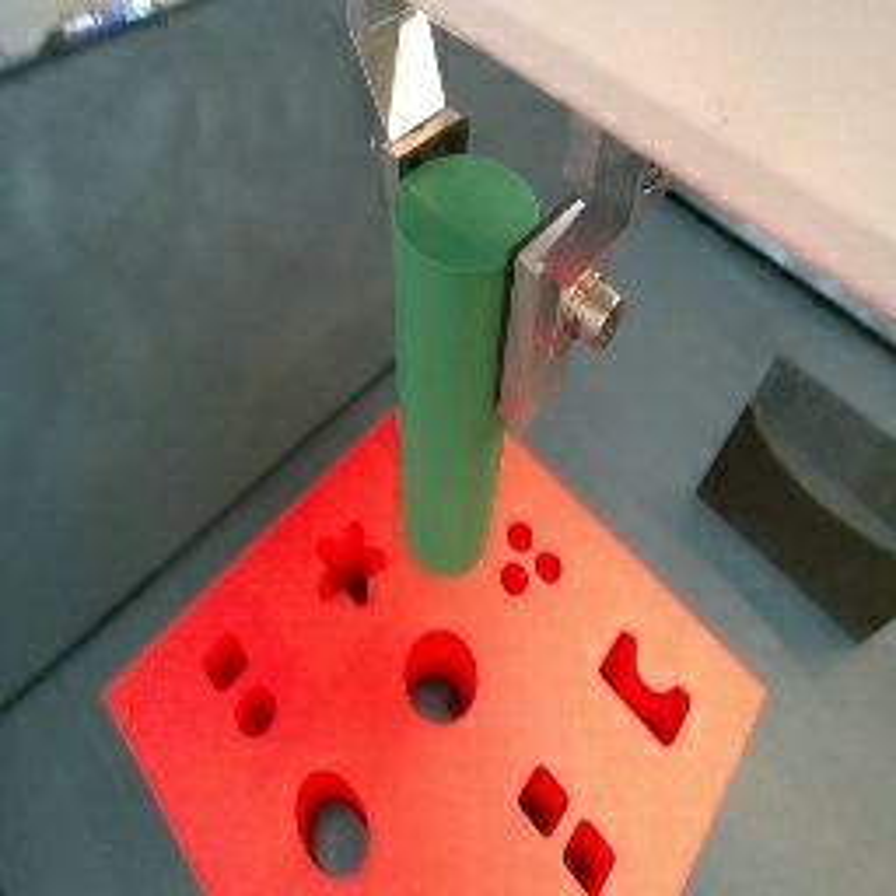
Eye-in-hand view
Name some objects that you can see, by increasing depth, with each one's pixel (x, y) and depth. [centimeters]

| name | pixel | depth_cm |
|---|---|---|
| red board with holes | [330, 712] | 25.6 |
| dark gray curved block | [810, 481] | 38.9 |

